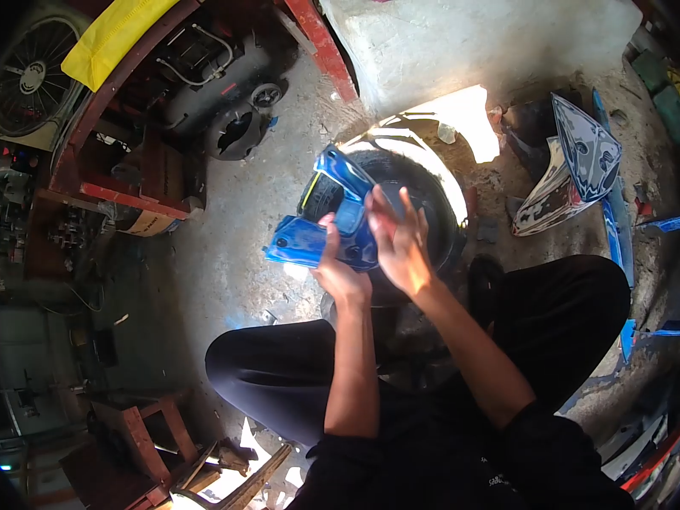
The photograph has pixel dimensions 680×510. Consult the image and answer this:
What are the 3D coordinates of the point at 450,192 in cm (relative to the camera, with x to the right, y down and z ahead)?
(20.9, -12.1, 45.9)

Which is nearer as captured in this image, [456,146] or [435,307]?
[435,307]

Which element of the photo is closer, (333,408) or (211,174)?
(333,408)

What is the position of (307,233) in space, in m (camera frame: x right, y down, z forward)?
(-0.045, -0.031, 0.363)

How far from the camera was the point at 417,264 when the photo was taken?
341 millimetres

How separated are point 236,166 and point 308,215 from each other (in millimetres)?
571

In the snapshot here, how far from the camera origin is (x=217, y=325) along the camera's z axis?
2.957 feet

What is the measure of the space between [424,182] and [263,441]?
3.448 ft

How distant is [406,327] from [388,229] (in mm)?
429

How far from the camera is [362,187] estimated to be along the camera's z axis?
1.331 ft

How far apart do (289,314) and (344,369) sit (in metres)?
0.51

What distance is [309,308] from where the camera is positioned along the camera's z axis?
0.79 meters

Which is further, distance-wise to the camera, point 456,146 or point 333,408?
point 456,146

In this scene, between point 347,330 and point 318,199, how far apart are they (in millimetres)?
316

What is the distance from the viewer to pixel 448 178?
0.45 meters

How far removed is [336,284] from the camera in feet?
1.14

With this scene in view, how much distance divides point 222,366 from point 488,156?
2.652ft

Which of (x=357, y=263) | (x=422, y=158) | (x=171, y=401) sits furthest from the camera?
(x=171, y=401)

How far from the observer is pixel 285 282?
83.1 centimetres

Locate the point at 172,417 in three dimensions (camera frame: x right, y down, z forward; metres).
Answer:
(-0.657, 0.620, 0.712)

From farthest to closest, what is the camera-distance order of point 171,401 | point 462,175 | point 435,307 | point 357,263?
point 171,401, point 462,175, point 357,263, point 435,307

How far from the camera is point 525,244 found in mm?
604

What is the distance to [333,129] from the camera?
816 mm
